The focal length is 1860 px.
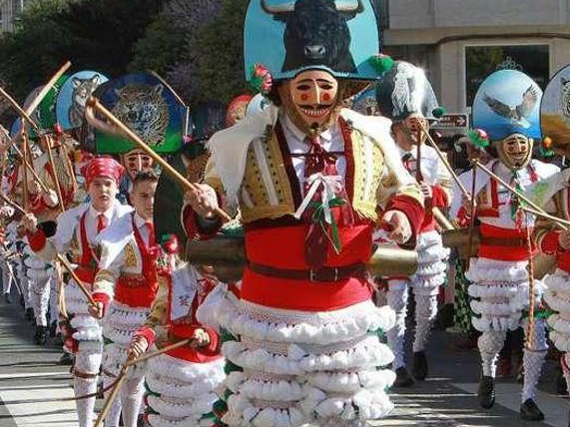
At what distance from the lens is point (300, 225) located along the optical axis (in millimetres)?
7336

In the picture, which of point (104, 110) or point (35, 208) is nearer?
point (104, 110)

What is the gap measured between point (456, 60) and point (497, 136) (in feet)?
96.1

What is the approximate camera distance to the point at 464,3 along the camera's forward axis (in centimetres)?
4233

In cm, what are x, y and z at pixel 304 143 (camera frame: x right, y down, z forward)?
(8, -28, 748)

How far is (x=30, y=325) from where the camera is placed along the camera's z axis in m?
20.7

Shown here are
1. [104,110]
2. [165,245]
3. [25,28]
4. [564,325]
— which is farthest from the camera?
[25,28]

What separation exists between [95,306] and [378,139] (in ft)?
11.1

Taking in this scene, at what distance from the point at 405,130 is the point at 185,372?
5.48 meters

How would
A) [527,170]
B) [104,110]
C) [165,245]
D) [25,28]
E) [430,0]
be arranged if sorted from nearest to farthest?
[104,110] < [165,245] < [527,170] < [430,0] < [25,28]

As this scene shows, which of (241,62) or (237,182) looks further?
(241,62)

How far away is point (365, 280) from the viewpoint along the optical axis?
24.7ft

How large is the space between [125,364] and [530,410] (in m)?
4.73

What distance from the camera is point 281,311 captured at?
7.31 m

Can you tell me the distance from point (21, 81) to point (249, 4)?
51.4 meters

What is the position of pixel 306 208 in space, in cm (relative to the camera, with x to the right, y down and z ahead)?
(9, -2, 730)

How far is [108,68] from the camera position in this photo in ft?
188

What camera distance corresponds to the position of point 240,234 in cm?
765

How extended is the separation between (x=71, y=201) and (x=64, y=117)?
264 centimetres

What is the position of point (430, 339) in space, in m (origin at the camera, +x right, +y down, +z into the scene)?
(1.41, 1.22, 18.06)

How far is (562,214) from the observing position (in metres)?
11.2

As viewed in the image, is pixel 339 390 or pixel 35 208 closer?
pixel 339 390

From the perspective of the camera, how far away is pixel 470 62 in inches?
1680
